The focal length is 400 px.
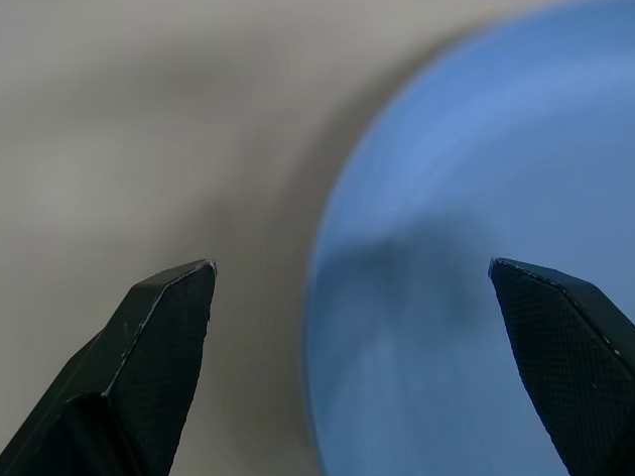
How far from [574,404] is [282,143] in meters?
0.107

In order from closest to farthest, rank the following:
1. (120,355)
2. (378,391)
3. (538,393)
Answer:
1. (120,355)
2. (538,393)
3. (378,391)

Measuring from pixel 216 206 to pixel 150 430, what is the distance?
0.079m

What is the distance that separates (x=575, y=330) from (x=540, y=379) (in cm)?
1.7

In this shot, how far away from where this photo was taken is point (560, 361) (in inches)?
2.91

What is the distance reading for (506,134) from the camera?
12.6 cm

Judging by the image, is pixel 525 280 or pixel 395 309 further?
pixel 395 309

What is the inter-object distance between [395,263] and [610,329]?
5.7 cm

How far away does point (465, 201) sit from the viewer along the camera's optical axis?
0.398 feet

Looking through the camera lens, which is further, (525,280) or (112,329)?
(525,280)

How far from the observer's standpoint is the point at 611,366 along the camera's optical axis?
62 millimetres

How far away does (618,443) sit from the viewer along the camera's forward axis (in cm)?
6.1

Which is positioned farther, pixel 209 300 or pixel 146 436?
pixel 209 300

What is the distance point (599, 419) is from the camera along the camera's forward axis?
2.53 inches

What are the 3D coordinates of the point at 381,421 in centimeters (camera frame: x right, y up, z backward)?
(1.7, -4.9, -10.5)

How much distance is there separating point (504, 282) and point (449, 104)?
59 millimetres

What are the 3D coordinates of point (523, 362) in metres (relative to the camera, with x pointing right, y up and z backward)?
(0.046, -0.028, -0.089)

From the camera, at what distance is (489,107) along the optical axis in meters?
0.126

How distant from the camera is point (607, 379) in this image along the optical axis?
0.063 m

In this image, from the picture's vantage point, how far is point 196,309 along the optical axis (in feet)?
0.290

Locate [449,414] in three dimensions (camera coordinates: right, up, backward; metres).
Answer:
(0.035, -0.047, -0.105)

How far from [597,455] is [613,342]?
0.064 ft

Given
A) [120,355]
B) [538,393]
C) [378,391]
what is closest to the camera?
[120,355]
